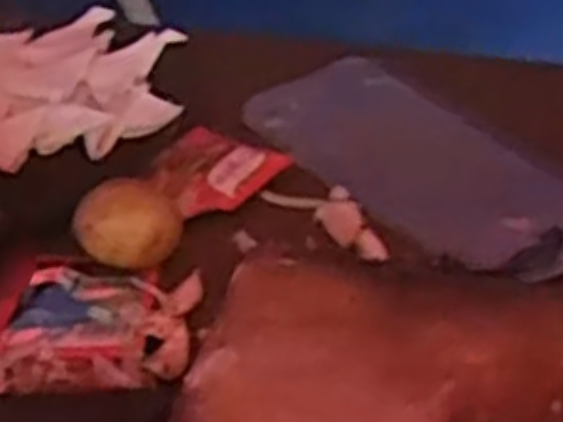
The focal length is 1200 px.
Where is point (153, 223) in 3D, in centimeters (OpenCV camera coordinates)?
(-6.6, 0.6, 62.0)

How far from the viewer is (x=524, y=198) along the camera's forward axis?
672 millimetres

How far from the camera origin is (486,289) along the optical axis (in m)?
0.598

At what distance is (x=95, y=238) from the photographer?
2.030 feet

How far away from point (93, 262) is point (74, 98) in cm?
14.5

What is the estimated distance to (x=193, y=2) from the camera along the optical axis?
5.838 feet

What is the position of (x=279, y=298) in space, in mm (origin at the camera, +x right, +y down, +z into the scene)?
(-1, 43, 598)

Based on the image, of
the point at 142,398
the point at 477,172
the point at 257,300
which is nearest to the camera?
the point at 142,398

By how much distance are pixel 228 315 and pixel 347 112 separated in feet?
0.700

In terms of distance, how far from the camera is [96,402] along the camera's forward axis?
52.2 centimetres

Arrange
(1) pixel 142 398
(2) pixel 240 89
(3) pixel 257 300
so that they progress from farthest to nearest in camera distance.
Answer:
(2) pixel 240 89 → (3) pixel 257 300 → (1) pixel 142 398

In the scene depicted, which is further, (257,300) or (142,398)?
(257,300)

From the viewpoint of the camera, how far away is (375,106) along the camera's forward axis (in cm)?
75.7

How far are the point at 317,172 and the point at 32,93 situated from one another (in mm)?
185

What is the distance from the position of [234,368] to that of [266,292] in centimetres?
5.7

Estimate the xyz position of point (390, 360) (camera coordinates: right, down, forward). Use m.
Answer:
(0.051, 0.069, 0.561)

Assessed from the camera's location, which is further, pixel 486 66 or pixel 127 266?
pixel 486 66

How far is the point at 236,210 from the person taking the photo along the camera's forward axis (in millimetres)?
667

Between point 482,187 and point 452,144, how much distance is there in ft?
0.159

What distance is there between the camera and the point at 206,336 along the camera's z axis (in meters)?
0.580

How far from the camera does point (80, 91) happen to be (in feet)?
2.427

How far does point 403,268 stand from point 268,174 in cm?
11.4
